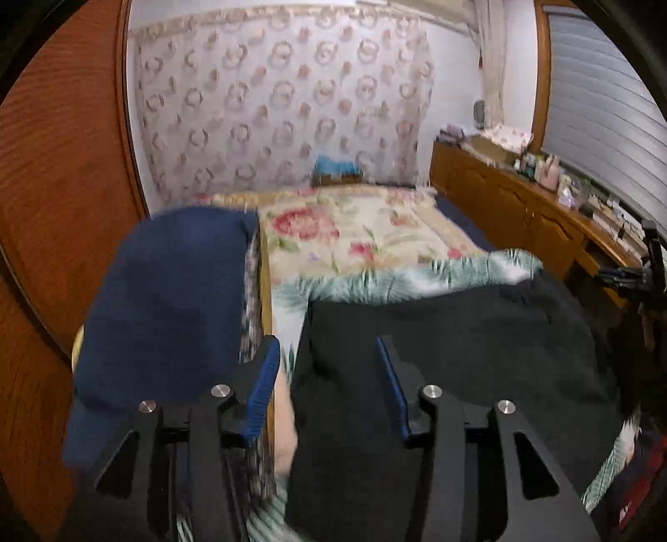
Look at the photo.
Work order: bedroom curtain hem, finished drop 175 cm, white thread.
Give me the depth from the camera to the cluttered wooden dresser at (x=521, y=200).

119.9cm

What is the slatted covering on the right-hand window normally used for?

It is used to block or let in light and give privacy.

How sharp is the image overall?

Somewhat soft and slightly blurry.

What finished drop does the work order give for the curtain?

175 cm

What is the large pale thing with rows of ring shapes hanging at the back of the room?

It is a patterned curtain.

